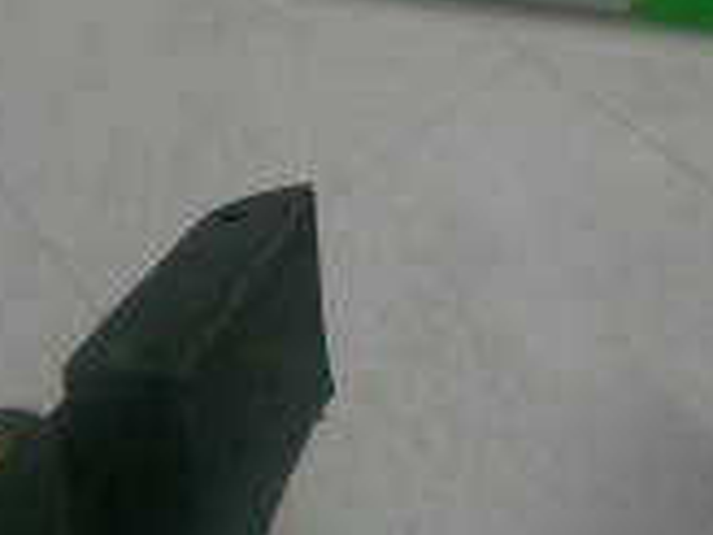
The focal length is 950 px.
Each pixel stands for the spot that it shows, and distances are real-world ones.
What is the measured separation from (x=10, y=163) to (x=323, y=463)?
9.2 cm

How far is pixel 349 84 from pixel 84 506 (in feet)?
0.429

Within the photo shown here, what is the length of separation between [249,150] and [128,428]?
0.396 feet

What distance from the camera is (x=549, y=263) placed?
0.161 metres

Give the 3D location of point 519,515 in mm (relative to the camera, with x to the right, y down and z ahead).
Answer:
(24, 36, 140)

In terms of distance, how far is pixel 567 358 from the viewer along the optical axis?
151 mm

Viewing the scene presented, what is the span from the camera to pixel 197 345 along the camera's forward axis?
0.241 ft

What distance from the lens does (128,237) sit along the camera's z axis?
18.3 centimetres

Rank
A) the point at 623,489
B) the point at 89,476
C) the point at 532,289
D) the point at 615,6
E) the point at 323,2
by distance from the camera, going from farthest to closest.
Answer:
1. the point at 323,2
2. the point at 615,6
3. the point at 532,289
4. the point at 623,489
5. the point at 89,476

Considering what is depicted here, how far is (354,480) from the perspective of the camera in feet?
0.487

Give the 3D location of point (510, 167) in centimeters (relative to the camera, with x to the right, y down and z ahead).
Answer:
(2.9, -1.9, 17.3)

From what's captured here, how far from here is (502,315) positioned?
15.7 centimetres

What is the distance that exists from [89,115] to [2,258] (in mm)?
34

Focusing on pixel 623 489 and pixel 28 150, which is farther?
pixel 28 150

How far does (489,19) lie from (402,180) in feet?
0.144

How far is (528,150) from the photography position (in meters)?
0.174

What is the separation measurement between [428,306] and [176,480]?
0.304 ft

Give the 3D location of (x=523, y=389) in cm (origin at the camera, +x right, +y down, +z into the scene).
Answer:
(2.7, 1.9, 15.0)

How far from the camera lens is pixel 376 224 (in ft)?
0.566

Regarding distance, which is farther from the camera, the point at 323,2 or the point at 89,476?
the point at 323,2

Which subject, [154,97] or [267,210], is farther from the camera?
[154,97]

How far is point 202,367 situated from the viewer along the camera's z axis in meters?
0.074

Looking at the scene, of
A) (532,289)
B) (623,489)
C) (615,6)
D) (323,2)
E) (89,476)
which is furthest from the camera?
(323,2)
